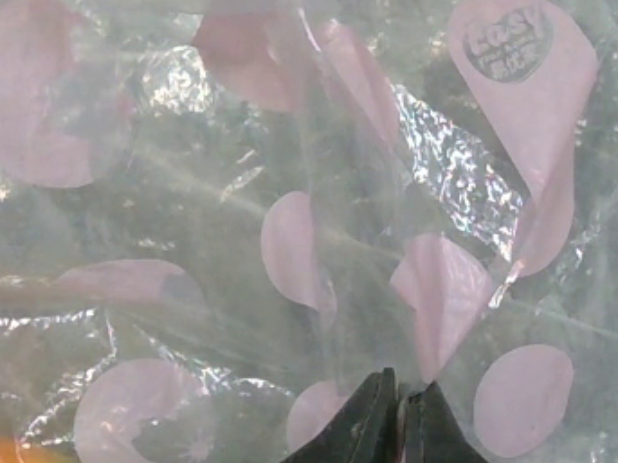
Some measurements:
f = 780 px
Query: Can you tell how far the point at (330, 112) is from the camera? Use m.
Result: about 0.179 m
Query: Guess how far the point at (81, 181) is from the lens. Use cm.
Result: about 18.6 cm
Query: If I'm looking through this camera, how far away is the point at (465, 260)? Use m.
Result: about 0.179 m
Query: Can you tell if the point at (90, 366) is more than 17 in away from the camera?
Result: no
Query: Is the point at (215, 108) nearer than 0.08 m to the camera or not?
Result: no
